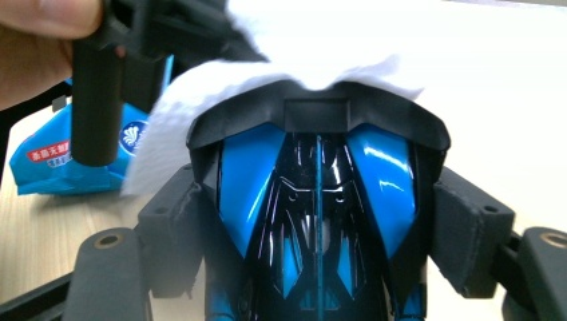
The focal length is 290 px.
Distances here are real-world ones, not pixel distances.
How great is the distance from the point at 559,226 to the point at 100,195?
34.7 cm

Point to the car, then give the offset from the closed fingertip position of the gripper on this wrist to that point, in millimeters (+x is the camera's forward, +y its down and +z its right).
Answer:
[317, 201], offset (-37, 4, 0)

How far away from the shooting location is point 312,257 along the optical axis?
0.075 m

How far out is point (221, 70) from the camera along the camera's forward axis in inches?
3.64

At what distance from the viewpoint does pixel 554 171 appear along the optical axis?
189 millimetres

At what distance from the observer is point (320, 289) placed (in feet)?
0.242

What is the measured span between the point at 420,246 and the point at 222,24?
87 millimetres

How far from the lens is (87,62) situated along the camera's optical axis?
0.131 metres

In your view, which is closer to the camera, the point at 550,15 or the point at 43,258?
the point at 43,258

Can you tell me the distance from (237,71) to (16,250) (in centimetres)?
28.4

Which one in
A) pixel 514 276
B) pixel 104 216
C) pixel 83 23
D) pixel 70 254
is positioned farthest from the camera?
pixel 104 216

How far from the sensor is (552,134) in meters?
0.210

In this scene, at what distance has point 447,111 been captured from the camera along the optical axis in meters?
0.250

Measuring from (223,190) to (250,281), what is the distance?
0.024 meters

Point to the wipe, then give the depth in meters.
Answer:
(202,87), 0.092 meters

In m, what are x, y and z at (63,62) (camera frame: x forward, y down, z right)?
(0.144, -0.049, -0.110)

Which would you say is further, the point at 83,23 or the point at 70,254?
the point at 70,254

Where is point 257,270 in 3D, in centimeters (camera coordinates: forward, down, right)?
(7.6, 2.9, -0.7)

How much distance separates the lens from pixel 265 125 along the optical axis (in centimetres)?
7.5
